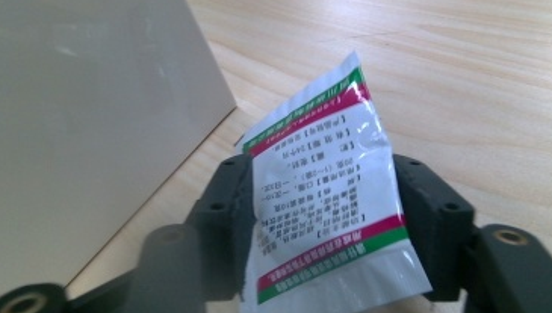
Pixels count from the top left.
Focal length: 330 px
The white sachet at (325, 206) appears at a camera distance of 8.3 cm.
Measured in 3D, the distance from the surface at (250, 177) to the white sachet at (325, 206) is 2.4 cm.
Between the surface at (383, 307) and the box wall at (76, 115), the distance is 11.7 cm.
Looking through the camera, the box wall at (76, 115) is about 10.9 cm away.
The distance between the camera and the surface at (383, 307) comes out to 10.3 cm.
Along the camera's viewing axis, the surface at (422, 189) is 7.5 cm out.
Relative to the camera, the surface at (527, 200) is deeper than the surface at (304, 195) by 2.2 cm.
The photo places the surface at (176, 254) at a depth of 6.2 cm.
